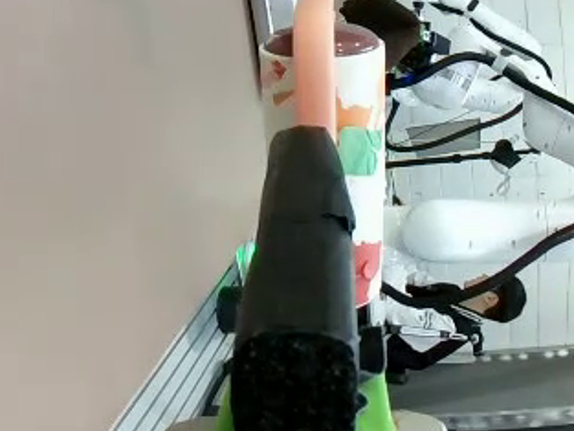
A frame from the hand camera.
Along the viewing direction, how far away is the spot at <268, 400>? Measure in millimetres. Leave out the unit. 97
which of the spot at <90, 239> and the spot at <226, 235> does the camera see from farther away spot at <226, 235>
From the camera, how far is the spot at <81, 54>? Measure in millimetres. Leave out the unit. 454
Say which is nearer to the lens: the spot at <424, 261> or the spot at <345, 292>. spot at <345, 292>
